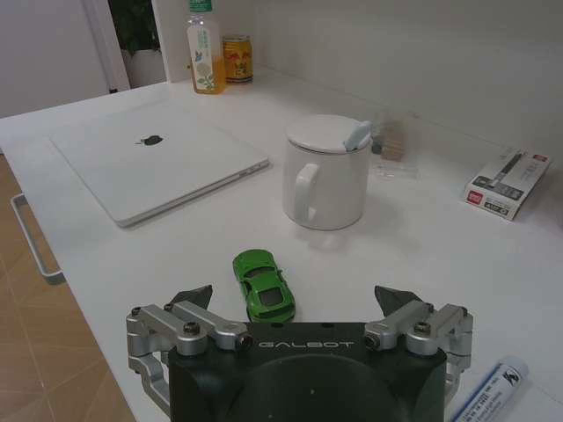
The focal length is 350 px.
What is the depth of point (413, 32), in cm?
54.4
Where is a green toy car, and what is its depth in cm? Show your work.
Pixel: (270, 302)
Edges: (243, 293), (283, 280)
Span in pixels = √((283 - 243)² + (293 - 280)²) = 42 px
Physical span ≈ 3.4 cm
Depth = focal length · physical span / span in pixels = 350 · 3.4 / 42 = 28.3 cm
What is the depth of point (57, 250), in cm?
34.2
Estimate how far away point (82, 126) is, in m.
0.56
